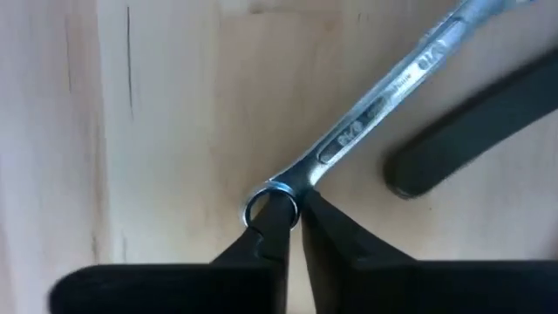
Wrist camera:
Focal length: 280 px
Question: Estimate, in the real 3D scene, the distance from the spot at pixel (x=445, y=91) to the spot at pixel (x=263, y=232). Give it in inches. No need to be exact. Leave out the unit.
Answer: 3

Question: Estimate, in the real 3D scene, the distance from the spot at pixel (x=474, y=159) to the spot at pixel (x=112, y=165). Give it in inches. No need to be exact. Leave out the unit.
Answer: 5

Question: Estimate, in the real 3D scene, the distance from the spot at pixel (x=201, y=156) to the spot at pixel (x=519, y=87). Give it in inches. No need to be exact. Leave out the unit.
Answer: 4

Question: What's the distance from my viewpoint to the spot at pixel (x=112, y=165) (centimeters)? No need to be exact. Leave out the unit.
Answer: 9

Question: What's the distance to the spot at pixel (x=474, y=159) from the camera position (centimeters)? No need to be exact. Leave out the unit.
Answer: 9

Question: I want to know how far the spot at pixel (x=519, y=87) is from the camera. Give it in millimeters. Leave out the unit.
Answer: 86

